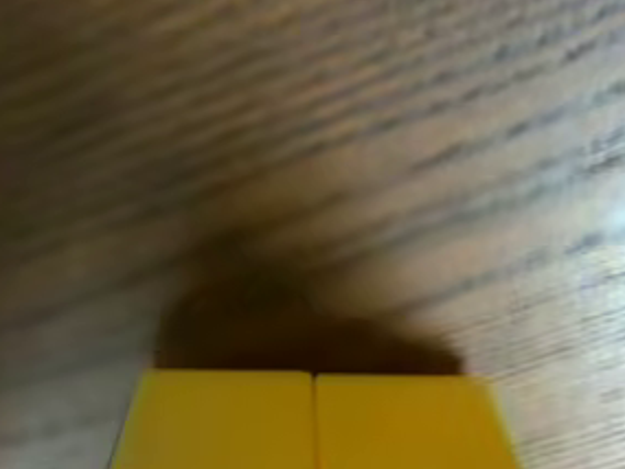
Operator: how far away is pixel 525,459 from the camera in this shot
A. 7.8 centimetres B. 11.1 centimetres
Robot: B
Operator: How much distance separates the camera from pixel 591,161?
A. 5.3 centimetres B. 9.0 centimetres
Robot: B
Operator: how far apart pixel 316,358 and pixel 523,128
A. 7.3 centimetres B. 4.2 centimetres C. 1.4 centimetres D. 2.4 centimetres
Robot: B
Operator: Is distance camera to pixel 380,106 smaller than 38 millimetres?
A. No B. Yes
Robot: A
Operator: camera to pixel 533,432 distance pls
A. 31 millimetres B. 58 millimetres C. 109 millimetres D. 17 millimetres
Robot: C
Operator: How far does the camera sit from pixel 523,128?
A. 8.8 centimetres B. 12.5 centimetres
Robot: A
